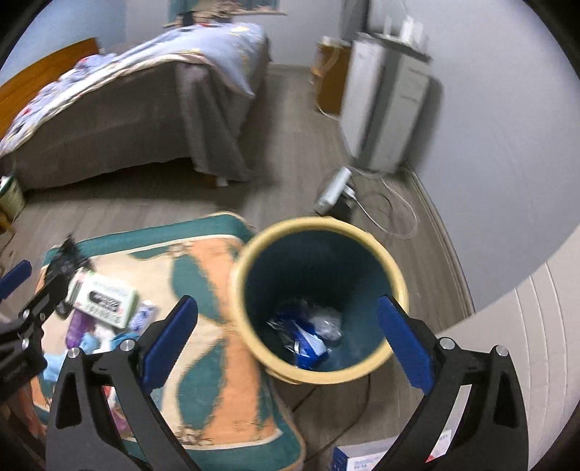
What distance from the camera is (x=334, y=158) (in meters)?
0.976

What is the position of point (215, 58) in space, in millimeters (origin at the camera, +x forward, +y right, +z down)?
(484, -214, -536)

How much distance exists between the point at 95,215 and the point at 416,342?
3.453 feet

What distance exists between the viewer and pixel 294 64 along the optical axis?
229.3 cm

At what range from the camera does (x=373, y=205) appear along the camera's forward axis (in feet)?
2.618

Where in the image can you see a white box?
(366, 456)

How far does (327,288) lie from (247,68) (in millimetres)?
866

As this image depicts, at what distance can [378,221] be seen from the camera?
29.50 inches

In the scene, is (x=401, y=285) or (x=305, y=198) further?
(x=305, y=198)

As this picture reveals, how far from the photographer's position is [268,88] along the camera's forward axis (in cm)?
164.4

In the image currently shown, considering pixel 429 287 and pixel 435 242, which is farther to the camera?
pixel 435 242

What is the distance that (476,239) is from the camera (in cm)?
49.6

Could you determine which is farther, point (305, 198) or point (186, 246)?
point (305, 198)

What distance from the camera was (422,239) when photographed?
712mm

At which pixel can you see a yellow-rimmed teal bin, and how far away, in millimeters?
(319, 296), 495 millimeters

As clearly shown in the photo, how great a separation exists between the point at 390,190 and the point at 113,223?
1135 mm

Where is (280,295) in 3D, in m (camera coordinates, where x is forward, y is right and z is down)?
(0.472, -0.014, 0.126)

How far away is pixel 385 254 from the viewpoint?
33.9 centimetres

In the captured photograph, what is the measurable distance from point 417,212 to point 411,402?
69.5 centimetres
